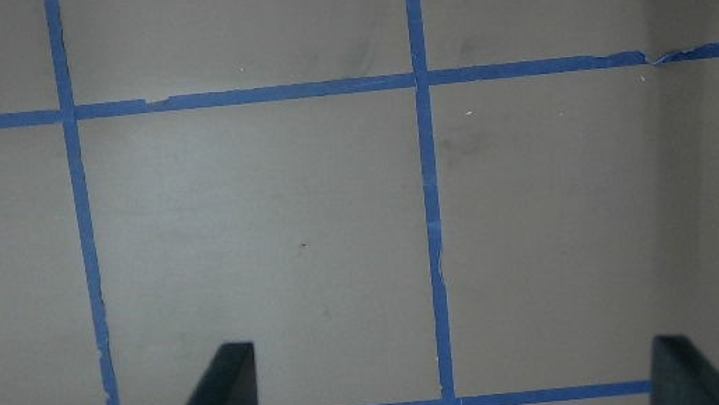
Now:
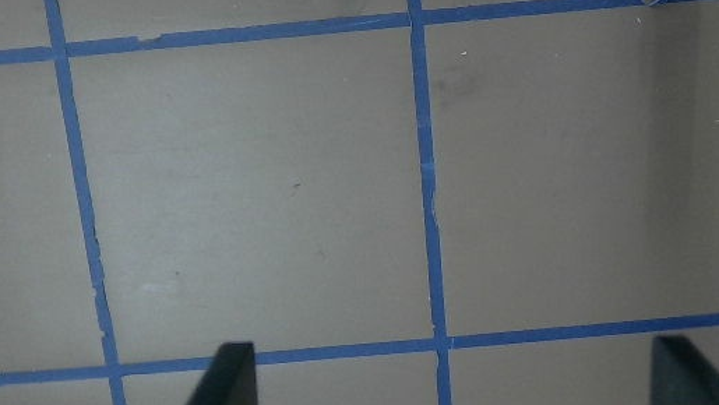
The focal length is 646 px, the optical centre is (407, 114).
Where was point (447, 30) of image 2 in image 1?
[452, 90]
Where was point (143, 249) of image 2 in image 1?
[148, 310]
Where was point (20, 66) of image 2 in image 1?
[29, 129]
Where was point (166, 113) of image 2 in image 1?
[173, 174]
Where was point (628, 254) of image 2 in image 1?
[638, 313]
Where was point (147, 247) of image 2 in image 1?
[152, 309]
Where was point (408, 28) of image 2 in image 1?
[413, 89]
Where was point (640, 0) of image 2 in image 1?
[643, 59]
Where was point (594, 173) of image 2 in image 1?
[601, 231]
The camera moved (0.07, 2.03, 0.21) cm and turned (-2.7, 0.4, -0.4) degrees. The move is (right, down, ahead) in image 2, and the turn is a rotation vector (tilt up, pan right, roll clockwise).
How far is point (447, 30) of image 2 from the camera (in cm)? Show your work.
In image 1: (452, 90)
Lens distortion: small
Corrected for the turn = (452, 90) rotated by (2.7, -0.4, 0.4) degrees = (448, 60)
Parallax in y = 60 - 30 = 30 px
Pixels from centre = 60 - 114 = -54 px
Depth = (focal length · move down - pixels from centre · move ahead) / parallax = (646 · 2.03 - (-54) · 0.21) / 30 = (1311.38 - (-11.34)) / 30 = 1322.72 / 30 = 44.1 cm
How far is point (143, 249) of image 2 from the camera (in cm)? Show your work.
In image 1: (148, 310)
Lens distortion: small
Corrected for the turn = (148, 310) rotated by (2.7, -0.4, 0.4) degrees = (145, 276)
Parallax in y = 276 - 249 = 27 px
Pixels from centre = 276 - 114 = 162 px
Depth = (focal length · move down - pixels from centre · move ahead) / parallax = (646 · 2.03 - 162 · 0.21) / 27 = (1311.38 - 34.02) / 27 = 1277.36 / 27 = 47.3 cm
